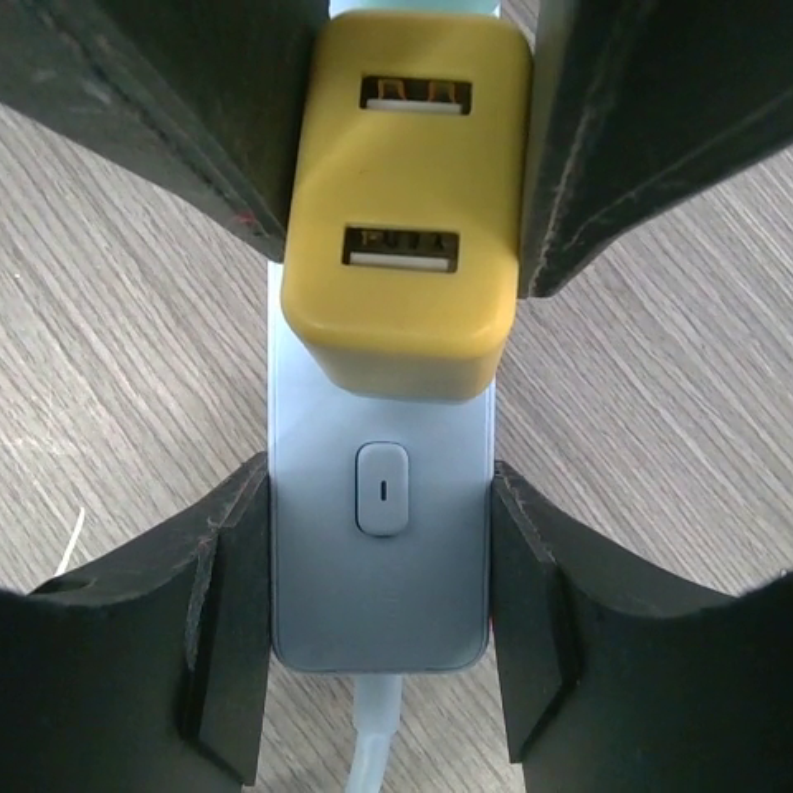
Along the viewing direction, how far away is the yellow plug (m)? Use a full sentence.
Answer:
Relative to the camera, the yellow plug sits at a depth of 0.068 m.
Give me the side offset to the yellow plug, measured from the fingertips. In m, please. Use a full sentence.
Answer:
The lateral offset of the yellow plug from the gripper fingertips is 0.004 m right.
